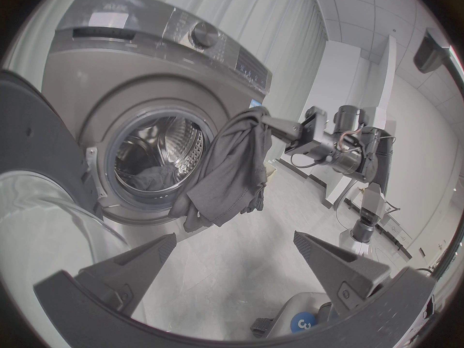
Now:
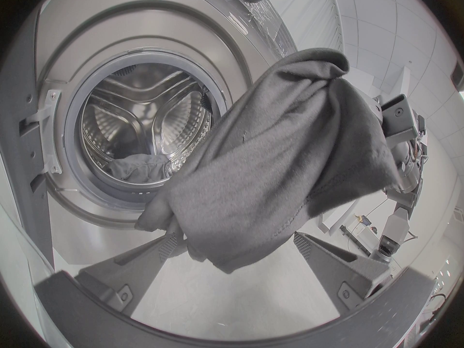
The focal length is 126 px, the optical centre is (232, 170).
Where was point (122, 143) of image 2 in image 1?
[134, 160]
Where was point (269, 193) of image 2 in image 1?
[227, 191]
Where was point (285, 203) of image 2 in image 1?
[234, 194]
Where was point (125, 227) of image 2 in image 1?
[155, 223]
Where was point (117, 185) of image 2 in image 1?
[144, 195]
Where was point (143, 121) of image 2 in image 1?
[149, 140]
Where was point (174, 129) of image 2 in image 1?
[174, 139]
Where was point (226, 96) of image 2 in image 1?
[208, 122]
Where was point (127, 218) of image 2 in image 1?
[156, 216]
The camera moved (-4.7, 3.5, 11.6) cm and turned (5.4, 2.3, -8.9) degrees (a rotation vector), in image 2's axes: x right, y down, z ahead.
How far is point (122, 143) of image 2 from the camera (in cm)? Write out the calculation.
In image 1: (134, 160)
Lens distortion: too large to triangulate
Depth by eye ≈ 38.7 cm
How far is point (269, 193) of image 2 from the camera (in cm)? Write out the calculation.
In image 1: (227, 191)
Lens distortion: small
Corrected for the turn = (227, 191) rotated by (-5.4, -2.3, 8.9) degrees = (218, 202)
Shift in x = 218 - 269 = -51 px
Pixels from centre = 218 - 232 = -14 px
Depth = (focal length × move right - pixels from centre × move ahead) / shift = (126 × (-4.7) - (-14) × 11.6) / (-51) = (-592.2 - (-162.4)) / (-51) = -429.8 / (-51) = 8.4 cm
